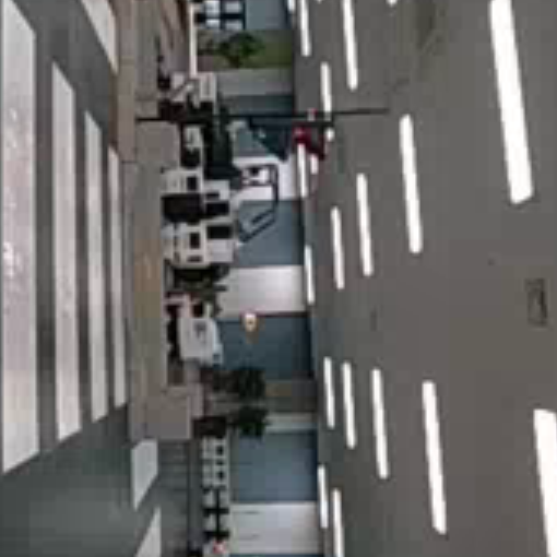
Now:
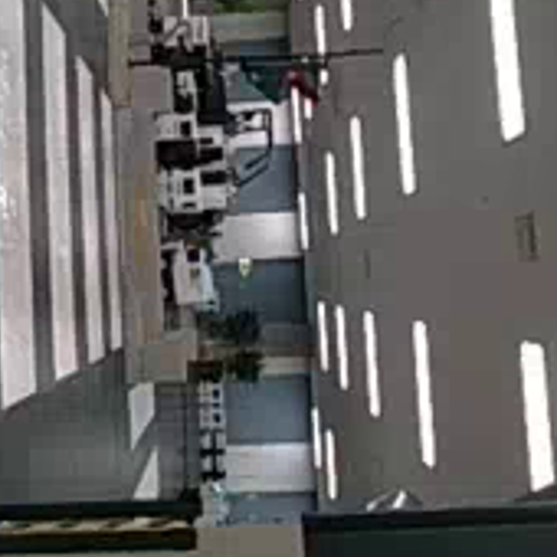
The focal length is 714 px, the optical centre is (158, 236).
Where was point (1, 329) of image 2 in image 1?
[4, 389]
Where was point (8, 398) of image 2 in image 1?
[9, 460]
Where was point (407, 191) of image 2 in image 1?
[415, 250]
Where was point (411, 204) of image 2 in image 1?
[418, 263]
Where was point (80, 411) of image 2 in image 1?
[82, 472]
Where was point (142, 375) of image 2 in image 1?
[145, 431]
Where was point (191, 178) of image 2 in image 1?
[197, 232]
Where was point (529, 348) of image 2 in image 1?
[542, 417]
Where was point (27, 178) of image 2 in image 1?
[34, 233]
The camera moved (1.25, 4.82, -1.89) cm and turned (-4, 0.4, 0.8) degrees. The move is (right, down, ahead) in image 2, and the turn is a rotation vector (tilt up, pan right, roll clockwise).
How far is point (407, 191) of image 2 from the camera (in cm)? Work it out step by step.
In image 1: (415, 250)
Lens distortion: small
Without the rotation = (415, 250) rotated by (4, -0.4, -0.8) degrees = (410, 197)
Disparity in y = 197 - 191 = 6 px, too small to triangulate
Estimated depth ≈ 650.3 cm
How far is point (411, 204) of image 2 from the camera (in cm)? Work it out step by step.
In image 1: (418, 263)
Lens distortion: small
Without the rotation = (418, 263) rotated by (4, -0.4, -0.8) degrees = (412, 210)
Disparity in y = 210 - 204 = 6 px, too small to triangulate
Estimated depth ≈ 644.9 cm
